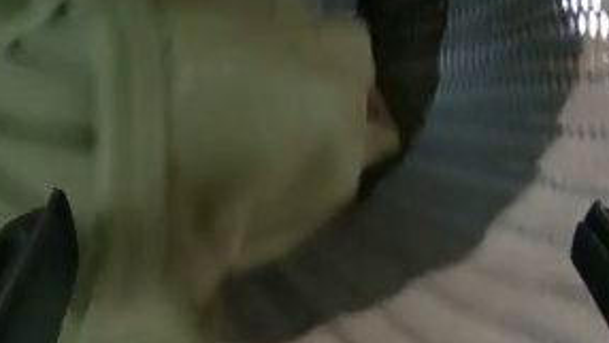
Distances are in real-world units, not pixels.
- the spot at pixel (516, 341) → the spot at pixel (505, 141) length: 17.8 centimeters.
- Euclidean the spot at pixel (590, 341)–the spot at pixel (399, 73): 35.2 centimeters.
- d(the spot at pixel (518, 224), the spot at pixel (456, 211)): 6.1 centimeters.
